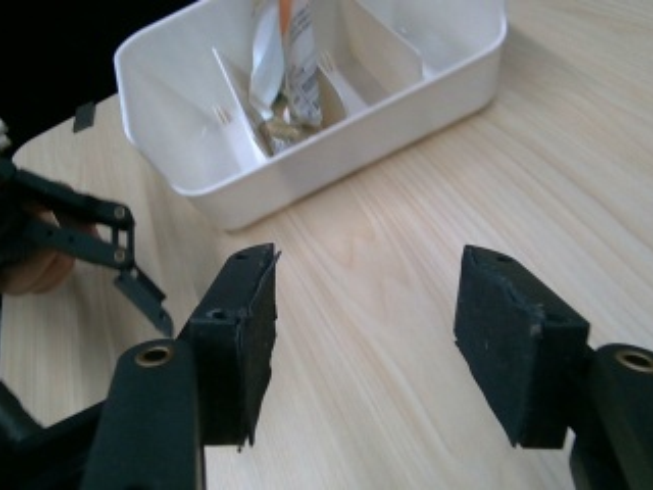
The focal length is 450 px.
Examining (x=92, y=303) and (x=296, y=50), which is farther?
(x=92, y=303)

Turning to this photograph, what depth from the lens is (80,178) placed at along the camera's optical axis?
40.1 centimetres

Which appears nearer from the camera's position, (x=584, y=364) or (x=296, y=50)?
(x=584, y=364)

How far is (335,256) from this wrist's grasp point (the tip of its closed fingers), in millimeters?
156

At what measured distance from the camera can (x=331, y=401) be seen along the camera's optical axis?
219mm

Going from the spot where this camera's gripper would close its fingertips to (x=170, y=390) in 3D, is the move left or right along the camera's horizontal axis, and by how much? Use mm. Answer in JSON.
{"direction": "left", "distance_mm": 30}

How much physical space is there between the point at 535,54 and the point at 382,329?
0.781 ft

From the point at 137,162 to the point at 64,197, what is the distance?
18.9cm

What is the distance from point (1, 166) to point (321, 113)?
6.61 inches

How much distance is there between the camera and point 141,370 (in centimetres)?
6.4

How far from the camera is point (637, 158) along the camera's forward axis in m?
0.248

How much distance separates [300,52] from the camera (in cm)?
26.0

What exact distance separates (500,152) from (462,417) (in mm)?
165

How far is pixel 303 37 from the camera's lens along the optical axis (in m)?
0.260

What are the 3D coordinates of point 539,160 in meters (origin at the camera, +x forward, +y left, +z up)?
(0.267, -0.128, 0.051)

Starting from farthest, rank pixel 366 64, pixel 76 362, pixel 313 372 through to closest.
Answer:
1. pixel 366 64
2. pixel 76 362
3. pixel 313 372

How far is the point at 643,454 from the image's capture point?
0.050 meters

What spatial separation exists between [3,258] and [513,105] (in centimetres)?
31.0

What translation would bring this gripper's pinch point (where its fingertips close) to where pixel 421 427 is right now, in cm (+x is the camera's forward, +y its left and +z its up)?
(8.8, -3.5, -7.6)

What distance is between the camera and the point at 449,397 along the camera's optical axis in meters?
0.204

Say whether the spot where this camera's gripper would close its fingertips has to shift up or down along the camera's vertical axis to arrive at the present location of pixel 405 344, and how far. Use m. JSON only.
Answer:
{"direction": "down", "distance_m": 0.044}

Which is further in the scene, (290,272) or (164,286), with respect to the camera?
(164,286)

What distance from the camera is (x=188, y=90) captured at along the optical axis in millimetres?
350

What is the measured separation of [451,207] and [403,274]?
0.053 meters

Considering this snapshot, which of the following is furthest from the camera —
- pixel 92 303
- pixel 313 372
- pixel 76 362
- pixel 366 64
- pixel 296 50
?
pixel 366 64

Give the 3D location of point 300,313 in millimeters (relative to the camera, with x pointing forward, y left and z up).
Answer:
(253, 14, -39)

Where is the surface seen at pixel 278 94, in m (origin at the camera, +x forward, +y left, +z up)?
(0.272, 0.029, 0.092)
